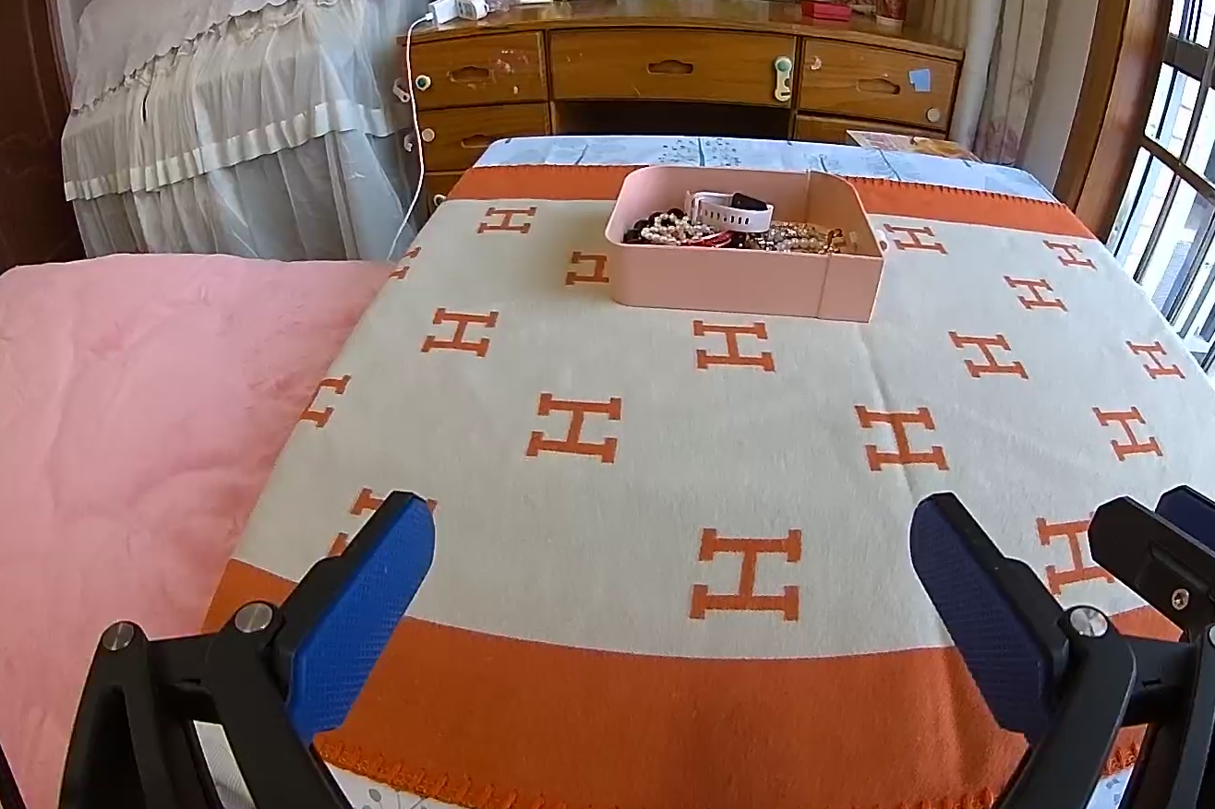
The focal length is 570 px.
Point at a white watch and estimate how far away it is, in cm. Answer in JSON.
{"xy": [730, 212], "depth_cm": 38.4}
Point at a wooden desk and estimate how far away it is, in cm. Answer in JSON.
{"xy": [670, 67], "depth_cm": 102.4}
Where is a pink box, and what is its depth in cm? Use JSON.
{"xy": [744, 284], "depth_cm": 35.2}
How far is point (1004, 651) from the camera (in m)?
0.07
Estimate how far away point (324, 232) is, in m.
1.21
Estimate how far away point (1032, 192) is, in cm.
54.6
